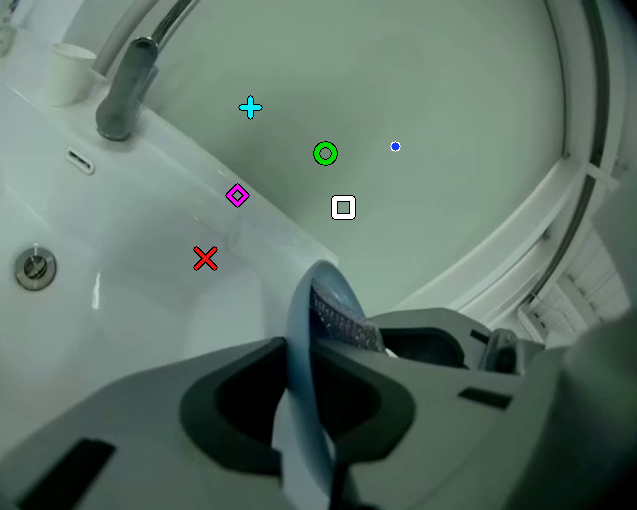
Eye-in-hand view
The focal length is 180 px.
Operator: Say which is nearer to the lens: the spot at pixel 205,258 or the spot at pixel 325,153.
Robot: The spot at pixel 205,258.
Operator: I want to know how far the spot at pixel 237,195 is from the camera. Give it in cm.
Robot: 28.6 centimeters.
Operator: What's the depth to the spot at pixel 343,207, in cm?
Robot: 53.0 centimeters.
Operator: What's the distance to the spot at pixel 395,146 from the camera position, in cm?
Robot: 43.7 centimeters.
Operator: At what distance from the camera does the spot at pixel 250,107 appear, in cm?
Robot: 30.0 centimeters.
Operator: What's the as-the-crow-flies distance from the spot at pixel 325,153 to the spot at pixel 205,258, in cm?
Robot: 36.2 centimeters.
